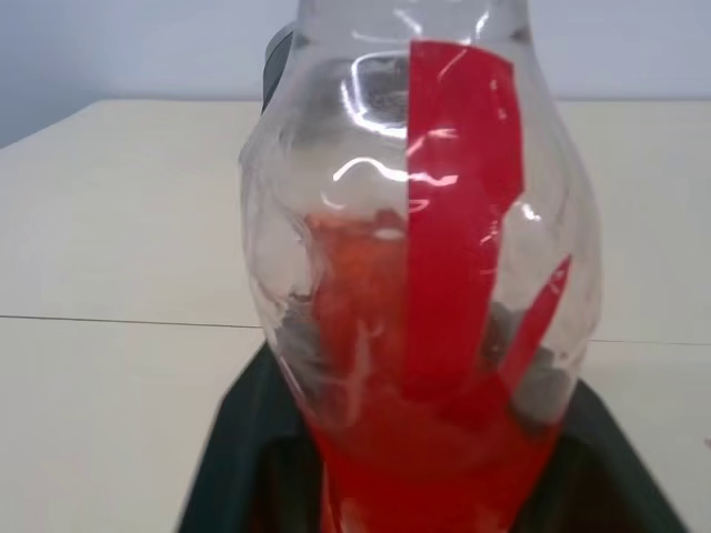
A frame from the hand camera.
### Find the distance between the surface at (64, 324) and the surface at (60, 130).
14.4 inches.

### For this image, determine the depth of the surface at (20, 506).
5.6 inches.

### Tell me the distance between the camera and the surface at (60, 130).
18.9 inches.

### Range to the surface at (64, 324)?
8.6 inches.

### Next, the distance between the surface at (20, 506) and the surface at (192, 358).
3.0 inches.

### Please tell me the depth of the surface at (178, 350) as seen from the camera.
7.9 inches.

